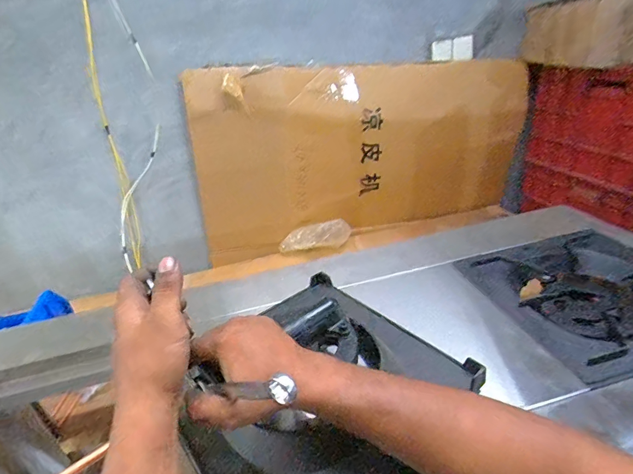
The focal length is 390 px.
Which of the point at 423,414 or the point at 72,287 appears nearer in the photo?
the point at 423,414

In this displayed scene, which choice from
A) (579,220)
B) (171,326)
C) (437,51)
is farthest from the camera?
(437,51)

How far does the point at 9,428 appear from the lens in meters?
0.629

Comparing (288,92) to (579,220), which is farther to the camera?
(288,92)

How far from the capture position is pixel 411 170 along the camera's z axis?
150.7 centimetres

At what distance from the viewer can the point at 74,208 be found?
121.0 centimetres

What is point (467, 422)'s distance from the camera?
32.9 centimetres

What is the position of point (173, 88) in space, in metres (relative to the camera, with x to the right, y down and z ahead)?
(-0.414, -0.429, 1.129)

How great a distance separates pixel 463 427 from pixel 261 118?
44.47 inches

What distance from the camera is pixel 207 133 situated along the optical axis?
1.248 meters

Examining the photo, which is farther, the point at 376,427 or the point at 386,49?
the point at 386,49

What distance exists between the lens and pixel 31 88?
3.496 ft

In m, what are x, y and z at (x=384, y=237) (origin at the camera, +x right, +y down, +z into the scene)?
(0.250, 0.003, 1.444)

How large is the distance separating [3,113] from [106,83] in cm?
28.7

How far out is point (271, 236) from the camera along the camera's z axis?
1.477 m

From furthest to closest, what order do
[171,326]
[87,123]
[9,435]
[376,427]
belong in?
[87,123]
[9,435]
[376,427]
[171,326]

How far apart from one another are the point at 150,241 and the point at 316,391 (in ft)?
3.697

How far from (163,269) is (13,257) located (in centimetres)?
118.1

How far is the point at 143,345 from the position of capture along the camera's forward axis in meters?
0.292

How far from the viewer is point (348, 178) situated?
4.971 feet

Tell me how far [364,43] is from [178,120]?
674 mm

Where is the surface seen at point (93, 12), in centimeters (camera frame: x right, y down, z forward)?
(-58.1, -58.7, 101.9)

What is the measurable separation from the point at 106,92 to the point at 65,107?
0.399ft
